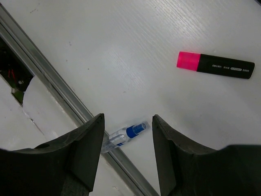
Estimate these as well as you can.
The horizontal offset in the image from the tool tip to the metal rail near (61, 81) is 0.179 m to the left.
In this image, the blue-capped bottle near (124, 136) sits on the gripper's left.
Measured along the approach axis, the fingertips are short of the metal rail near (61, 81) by 0.206 m.
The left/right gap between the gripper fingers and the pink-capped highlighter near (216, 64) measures 0.126 m to the right.
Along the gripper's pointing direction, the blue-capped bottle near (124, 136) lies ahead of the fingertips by 0.068 m.
